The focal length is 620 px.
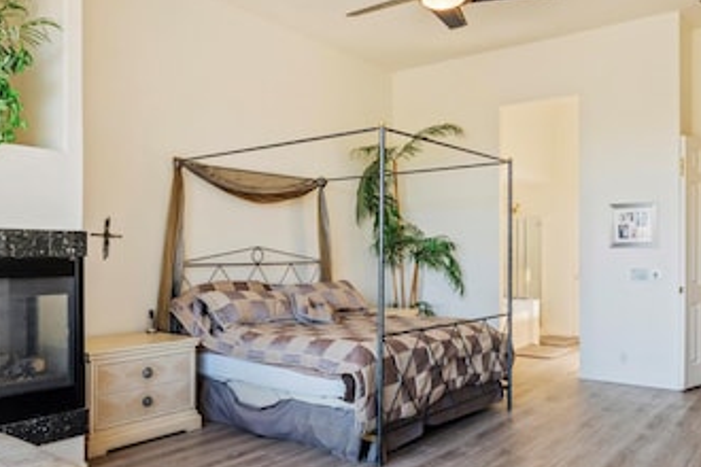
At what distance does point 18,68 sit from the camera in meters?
2.84

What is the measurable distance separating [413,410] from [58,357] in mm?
2122

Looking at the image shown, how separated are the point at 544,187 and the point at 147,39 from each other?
6386mm

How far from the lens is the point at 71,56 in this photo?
3.28 meters

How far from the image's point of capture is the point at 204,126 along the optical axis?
520 cm

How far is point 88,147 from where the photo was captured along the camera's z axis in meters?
4.33

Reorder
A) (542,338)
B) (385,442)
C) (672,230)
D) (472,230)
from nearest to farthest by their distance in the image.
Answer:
(385,442) → (672,230) → (472,230) → (542,338)

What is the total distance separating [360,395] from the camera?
3.63 m

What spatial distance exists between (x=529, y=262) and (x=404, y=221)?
8.50 ft

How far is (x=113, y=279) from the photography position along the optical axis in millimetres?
4432

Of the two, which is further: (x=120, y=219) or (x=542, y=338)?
(x=542, y=338)

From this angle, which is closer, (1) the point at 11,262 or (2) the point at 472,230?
(1) the point at 11,262

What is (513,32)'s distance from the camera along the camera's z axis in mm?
6149

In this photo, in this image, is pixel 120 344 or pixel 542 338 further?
pixel 542 338

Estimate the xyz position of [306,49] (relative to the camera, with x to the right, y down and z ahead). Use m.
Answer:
(-0.46, -1.87, 6.30)

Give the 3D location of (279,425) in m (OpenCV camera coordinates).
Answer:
(-0.48, 1.27, 4.04)

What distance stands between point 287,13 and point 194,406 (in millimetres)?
3530

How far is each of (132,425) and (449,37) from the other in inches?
182

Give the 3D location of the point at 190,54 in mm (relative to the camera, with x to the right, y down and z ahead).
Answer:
(-1342, -1490, 5099)

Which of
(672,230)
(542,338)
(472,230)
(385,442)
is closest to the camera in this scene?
(385,442)

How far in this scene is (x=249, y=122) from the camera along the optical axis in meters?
5.64

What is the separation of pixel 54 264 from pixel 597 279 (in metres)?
4.97

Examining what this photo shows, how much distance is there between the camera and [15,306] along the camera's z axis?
3.04 metres
